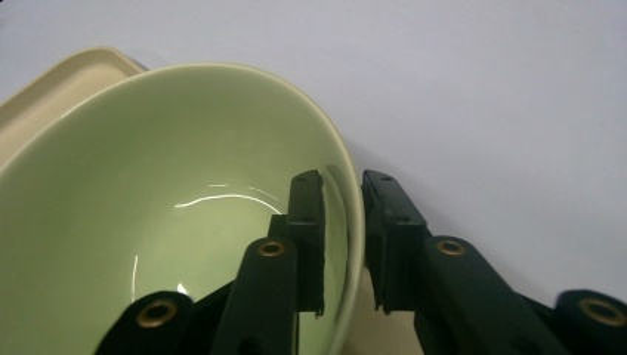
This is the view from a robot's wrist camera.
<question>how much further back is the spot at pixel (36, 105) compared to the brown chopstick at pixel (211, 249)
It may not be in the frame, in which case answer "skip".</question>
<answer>skip</answer>
<question>Where in the image do you see a pale green bowl, and how far from the camera (in inches)? It may not be in the frame, in which case answer "skip".</question>
<answer>(148, 222), 6.5 in</answer>
<question>Is there a beige tray in this image?</question>
<answer>Yes</answer>
<question>Camera distance of the spot at pixel (376, 132)?</question>
<answer>Approx. 6.5 in</answer>
